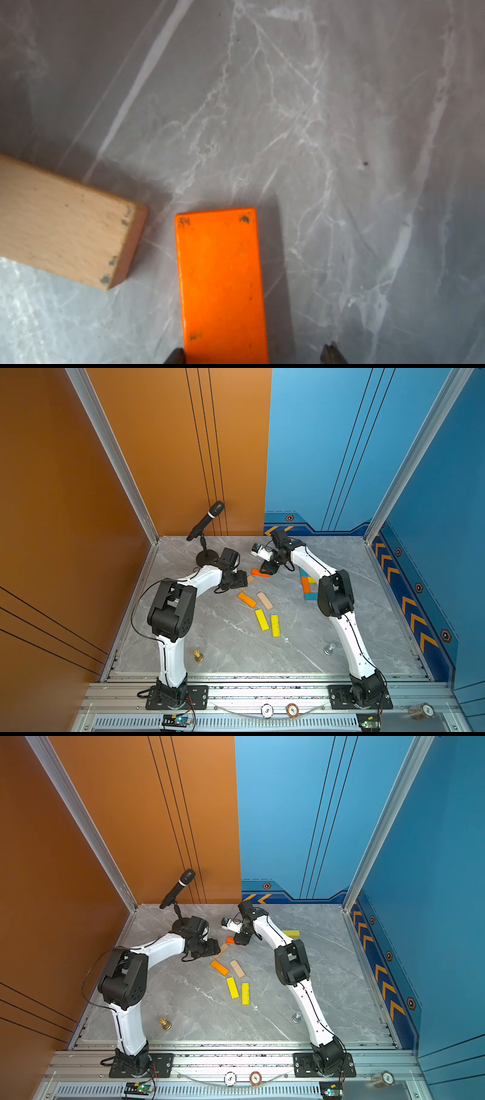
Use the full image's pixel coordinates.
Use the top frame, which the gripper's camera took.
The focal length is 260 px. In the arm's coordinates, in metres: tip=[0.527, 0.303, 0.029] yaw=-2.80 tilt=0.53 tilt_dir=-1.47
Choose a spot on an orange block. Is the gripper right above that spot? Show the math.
Orange block: at (223, 289)
Where the gripper would land: (258, 362)
Gap right in the image ≈ -0.013 m
Gap up in the image ≈ 0.025 m
Image right, in the arm's axes = (cos(yaw), sin(yaw)) = (cos(-2.80), sin(-2.80)) = (-0.942, -0.335)
Image up, in the arm's axes = (-sin(yaw), cos(yaw)) = (0.335, -0.942)
Move = gap right * image right + gap up * image up = -0.013 * (-0.942, -0.335) + 0.025 * (0.335, -0.942) = (0.021, -0.019) m
Goal = tip + move = (0.527, 0.303) + (0.021, -0.019) = (0.548, 0.284) m
Distance to move = sqrt(0.021^2 + (-0.019)^2) = 0.028 m
Lined up (within 0.02 m)? 0.028 >= 0.02, so no
